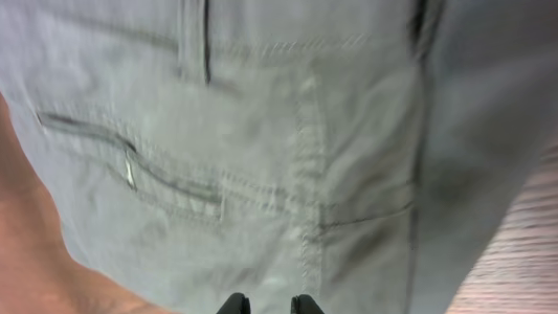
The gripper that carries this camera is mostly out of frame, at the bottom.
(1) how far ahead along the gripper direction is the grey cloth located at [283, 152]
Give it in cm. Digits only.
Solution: 8.6
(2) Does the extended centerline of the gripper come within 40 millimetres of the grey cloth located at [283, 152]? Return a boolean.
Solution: True
